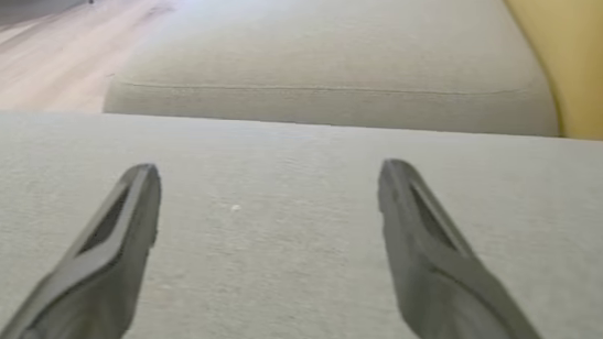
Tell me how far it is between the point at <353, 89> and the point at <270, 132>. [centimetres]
20.4 centimetres
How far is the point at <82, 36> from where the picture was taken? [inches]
75.4 inches
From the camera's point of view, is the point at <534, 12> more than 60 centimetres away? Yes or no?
yes
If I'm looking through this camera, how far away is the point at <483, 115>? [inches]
24.5 inches
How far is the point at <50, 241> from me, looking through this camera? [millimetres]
331 millimetres
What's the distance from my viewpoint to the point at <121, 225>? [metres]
0.090 metres
